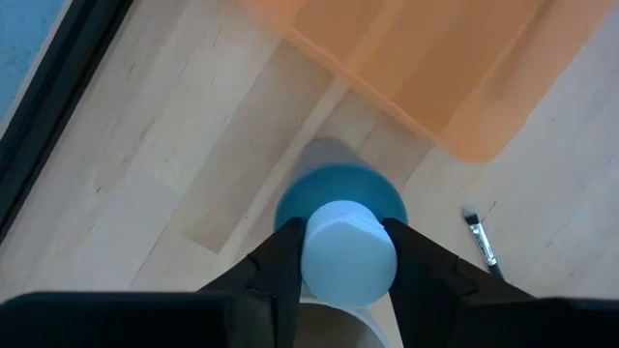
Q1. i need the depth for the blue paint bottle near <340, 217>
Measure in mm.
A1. 87 millimeters.

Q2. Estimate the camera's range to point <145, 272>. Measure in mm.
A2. 253 millimeters.

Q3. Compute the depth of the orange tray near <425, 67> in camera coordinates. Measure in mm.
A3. 231 millimeters.

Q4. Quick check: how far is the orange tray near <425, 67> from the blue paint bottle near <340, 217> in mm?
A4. 188 millimeters.

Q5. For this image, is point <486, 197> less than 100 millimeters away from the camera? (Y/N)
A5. N.

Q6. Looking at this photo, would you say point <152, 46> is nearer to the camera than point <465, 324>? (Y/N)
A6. N.

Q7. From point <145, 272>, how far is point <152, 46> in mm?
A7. 174 millimeters.

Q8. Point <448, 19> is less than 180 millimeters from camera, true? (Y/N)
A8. N.

